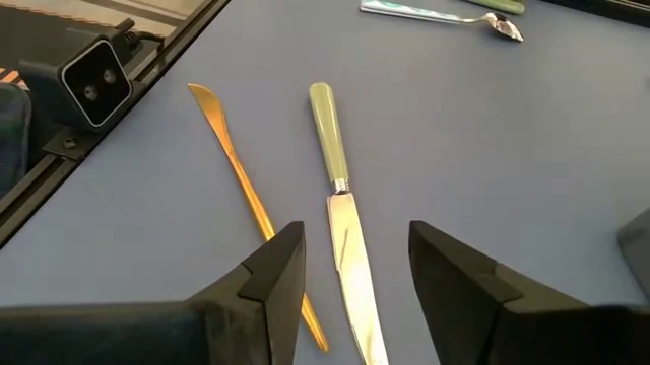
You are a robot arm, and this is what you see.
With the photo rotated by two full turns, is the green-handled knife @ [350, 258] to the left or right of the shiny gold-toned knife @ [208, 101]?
right
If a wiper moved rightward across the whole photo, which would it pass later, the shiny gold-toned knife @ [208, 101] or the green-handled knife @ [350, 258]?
the green-handled knife
